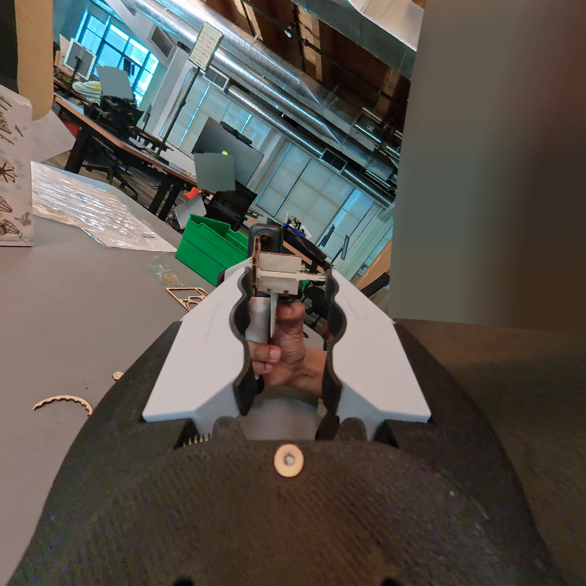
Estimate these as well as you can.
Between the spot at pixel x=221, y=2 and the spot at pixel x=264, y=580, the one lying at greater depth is the spot at pixel x=221, y=2.
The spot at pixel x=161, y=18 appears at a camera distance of 458.2 centimetres.
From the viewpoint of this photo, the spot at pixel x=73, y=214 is 43.3 centimetres away.
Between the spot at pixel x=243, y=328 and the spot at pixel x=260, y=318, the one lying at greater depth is the spot at pixel x=260, y=318.
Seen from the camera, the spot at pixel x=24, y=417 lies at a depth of 16.4 centimetres.
